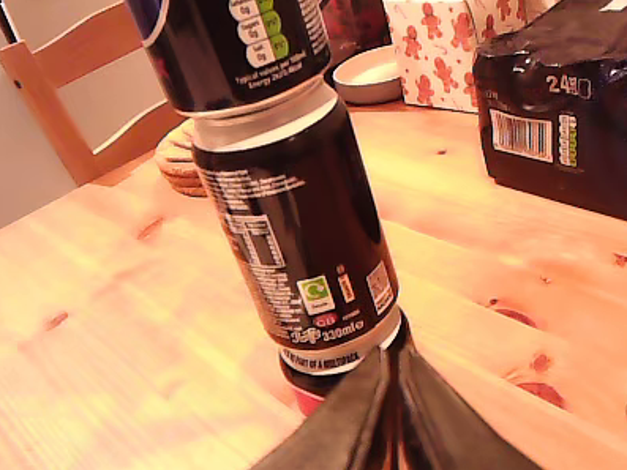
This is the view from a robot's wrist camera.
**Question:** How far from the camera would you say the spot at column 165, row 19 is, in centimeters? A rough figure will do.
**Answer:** 23 cm

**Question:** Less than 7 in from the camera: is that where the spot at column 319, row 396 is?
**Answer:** nope

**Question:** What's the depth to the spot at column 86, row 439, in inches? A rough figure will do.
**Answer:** 19 in

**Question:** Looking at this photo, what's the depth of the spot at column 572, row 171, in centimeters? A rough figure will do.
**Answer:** 53 cm

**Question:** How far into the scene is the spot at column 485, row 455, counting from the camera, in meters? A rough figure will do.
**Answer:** 0.09 m

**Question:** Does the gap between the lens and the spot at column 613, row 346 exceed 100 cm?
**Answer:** nope

